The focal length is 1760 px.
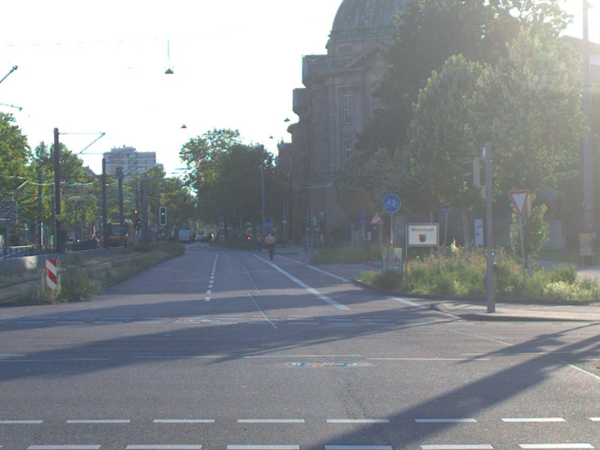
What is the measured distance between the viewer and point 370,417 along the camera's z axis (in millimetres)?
14862

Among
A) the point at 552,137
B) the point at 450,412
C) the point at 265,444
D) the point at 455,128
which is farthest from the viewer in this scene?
the point at 455,128

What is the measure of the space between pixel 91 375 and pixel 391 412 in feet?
16.5

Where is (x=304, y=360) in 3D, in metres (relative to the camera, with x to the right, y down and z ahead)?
(0.05, 1.64, 21.33)

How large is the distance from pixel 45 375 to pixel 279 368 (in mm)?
2701

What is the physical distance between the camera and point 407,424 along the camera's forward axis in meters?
14.3

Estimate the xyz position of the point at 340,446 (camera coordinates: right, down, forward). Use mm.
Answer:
(293, 1591, 12689)

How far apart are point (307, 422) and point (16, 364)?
727cm

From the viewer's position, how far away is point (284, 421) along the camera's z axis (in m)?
14.5

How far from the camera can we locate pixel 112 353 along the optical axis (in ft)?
74.8

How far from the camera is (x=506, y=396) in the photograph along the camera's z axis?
656 inches

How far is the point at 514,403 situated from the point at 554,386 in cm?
172

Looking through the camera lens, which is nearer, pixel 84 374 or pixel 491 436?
pixel 491 436

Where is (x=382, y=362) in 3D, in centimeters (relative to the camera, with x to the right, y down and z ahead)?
(98, 162, 2094)

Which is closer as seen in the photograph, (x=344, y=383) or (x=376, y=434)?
(x=376, y=434)

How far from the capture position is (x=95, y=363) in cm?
2086

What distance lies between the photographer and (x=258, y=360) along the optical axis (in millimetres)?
21417

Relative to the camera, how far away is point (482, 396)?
16.7 m

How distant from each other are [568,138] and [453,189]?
14.2m

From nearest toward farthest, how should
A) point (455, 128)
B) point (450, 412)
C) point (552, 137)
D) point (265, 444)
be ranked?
point (265, 444), point (450, 412), point (552, 137), point (455, 128)

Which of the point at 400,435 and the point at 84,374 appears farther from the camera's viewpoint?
the point at 84,374

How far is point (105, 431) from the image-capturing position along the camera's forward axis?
13.7m

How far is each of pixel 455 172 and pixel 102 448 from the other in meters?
52.1
